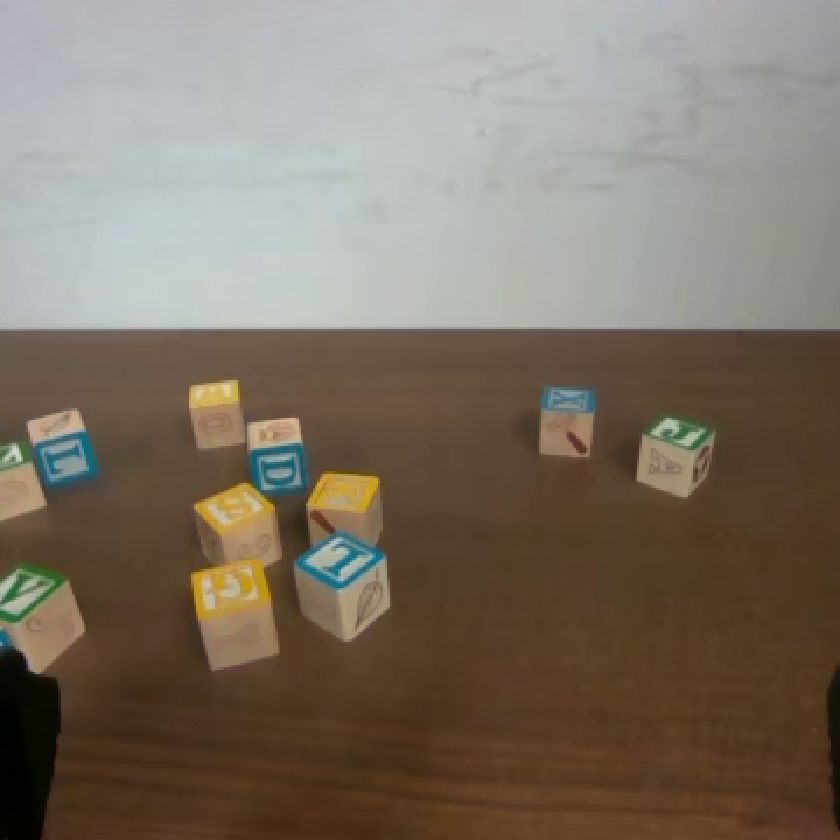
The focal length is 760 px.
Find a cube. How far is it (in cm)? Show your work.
Pixel: (29, 605)
Edges: (3, 581), (68, 645)
Size in pixels = √((68 − 3)² + (645 − 581)²) = 91 px
Real size ≈ 3.9 cm
Depth = focal length × real size / size in pixels = 760 × 3.9 / 91 = 32.6 cm
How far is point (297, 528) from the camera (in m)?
0.402
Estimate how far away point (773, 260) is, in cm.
58.0
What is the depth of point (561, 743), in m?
0.281
